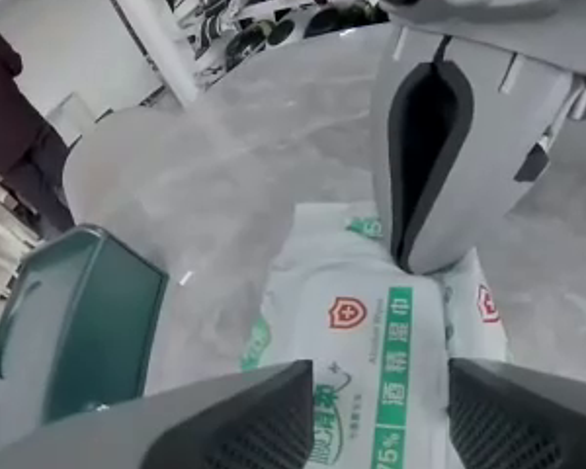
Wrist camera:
1. For this image, determine the depth of the soft white-and-green wet wipes pack at pixel (344, 313).
1) 9.1 in
2) 16.2 in
3) 28.8 in
4) 5.1 in
4
2. Need depth of point (260, 71) from the camera.
1) 206.7 in
2) 21.3 in
3) 45.5 in
4) 97.0 in
2
3. How far from the camera would you say point (127, 75) is?
1) 191.2 in
2) 129.6 in
1
4. What's the distance from my viewpoint to point (268, 303)?
1) 0.7 in
2) 1.4 in
3) 3.0 in
4) 6.3 in
4
5. I'm trying to tell which is farther from the camera, point (167, 288) or point (577, 286).
1) point (167, 288)
2) point (577, 286)
1
6. For this image, determine the depth of point (213, 53).
1) 133.0 in
2) 75.2 in
2
7. Depth estimate for point (372, 370), please.
1) 4.6 in
2) 2.2 in
3) 1.1 in
4) 0.5 in
1
8. Checking: how far is point (372, 370) from point (577, 286)?
1) 23.0 in
2) 5.0 in
3) 10.8 in
4) 2.4 in
2
